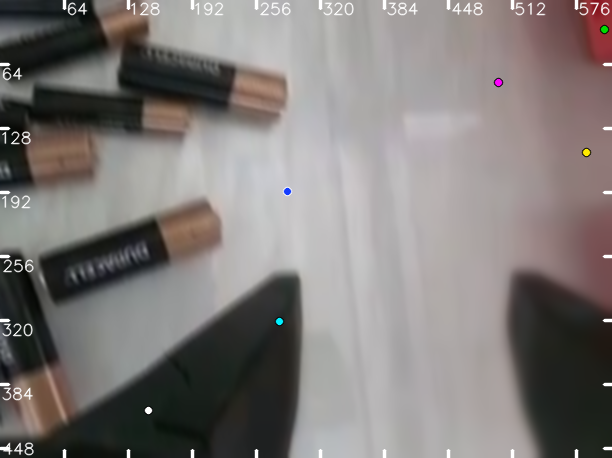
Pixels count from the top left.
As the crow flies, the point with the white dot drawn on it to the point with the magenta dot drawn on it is 19.5 cm.
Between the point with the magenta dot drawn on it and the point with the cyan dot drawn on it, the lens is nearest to the point with the cyan dot drawn on it.
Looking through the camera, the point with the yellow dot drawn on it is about 23.1 cm away.
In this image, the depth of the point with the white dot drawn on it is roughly 6.5 cm.
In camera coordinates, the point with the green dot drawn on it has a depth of 20.2 cm.
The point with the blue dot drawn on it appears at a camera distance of 20.7 cm.
